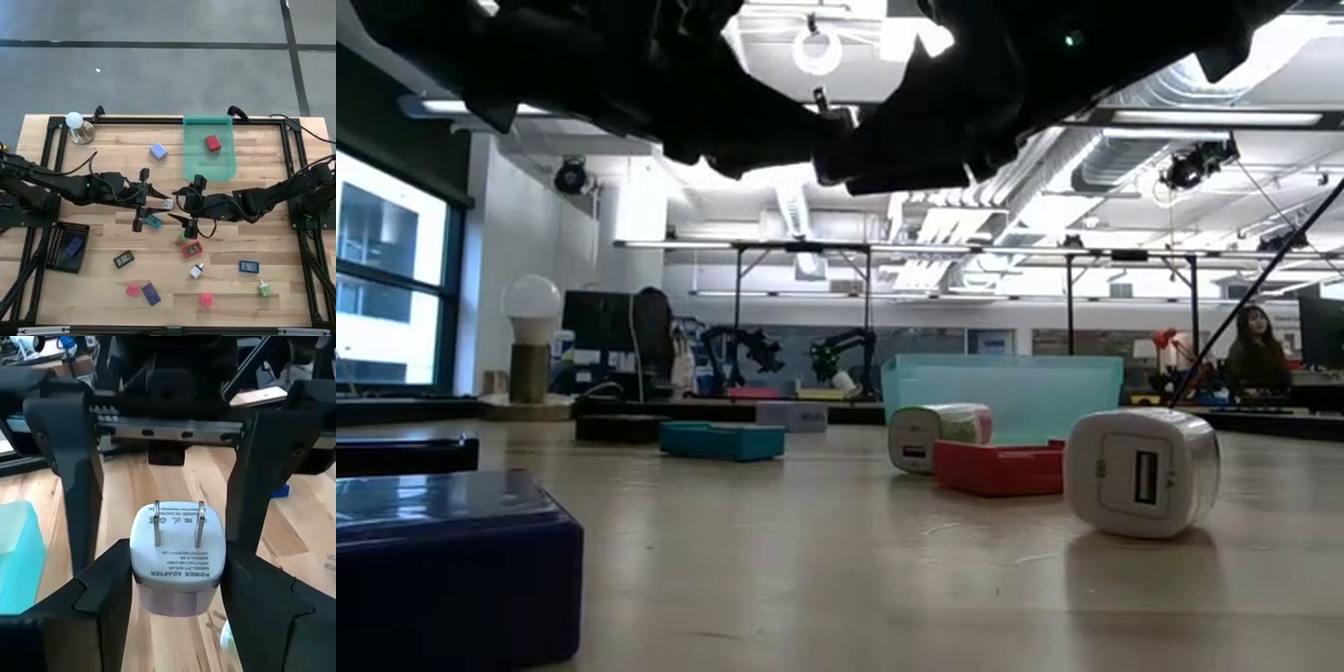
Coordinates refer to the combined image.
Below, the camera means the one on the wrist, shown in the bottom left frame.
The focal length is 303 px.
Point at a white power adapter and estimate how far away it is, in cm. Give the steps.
Location: (176, 558)
Edge pixels: (177, 501), (177, 616)
Size in pixels = 616 - 501 = 115 px
Physical size ≈ 3.8 cm
Distance from the camera = focal length · physical size / size in pixels = 303 · 3.8 / 115 = 10.0 cm
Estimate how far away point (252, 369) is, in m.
0.562
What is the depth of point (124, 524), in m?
0.408
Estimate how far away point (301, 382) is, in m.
0.129
